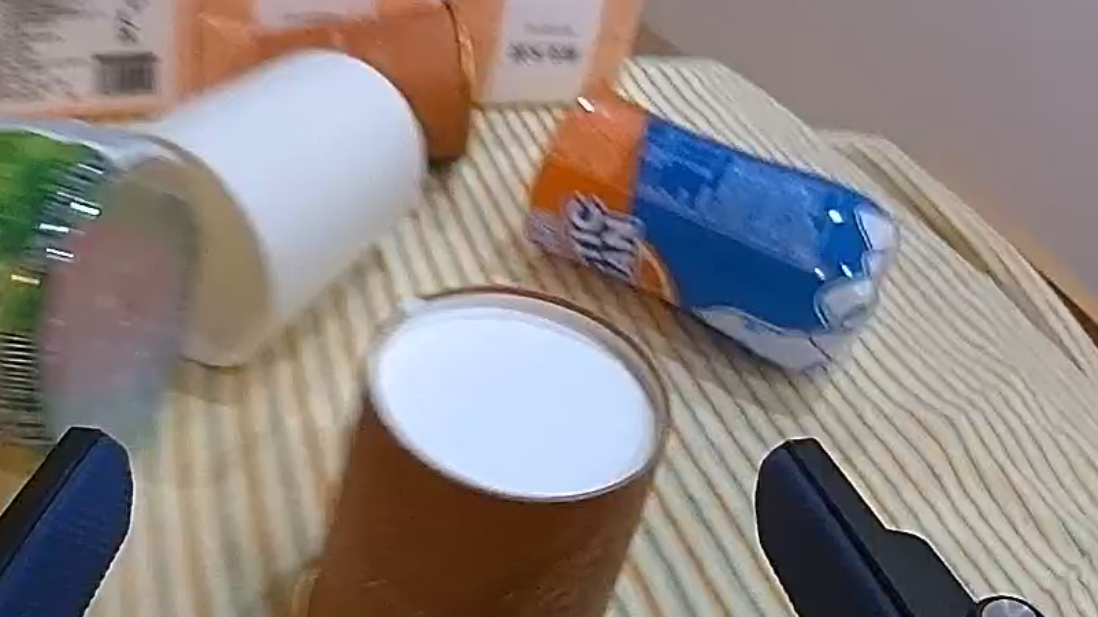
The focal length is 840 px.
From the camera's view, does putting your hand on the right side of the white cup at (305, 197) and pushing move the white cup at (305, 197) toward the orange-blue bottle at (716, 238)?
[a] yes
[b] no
[b] no
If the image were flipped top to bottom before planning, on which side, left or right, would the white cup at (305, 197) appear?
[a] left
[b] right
[a] left
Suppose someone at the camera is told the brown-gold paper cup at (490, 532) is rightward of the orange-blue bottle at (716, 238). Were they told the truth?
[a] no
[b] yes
[a] no
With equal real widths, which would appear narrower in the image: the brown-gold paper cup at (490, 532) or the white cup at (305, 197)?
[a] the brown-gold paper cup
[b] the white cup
[b] the white cup
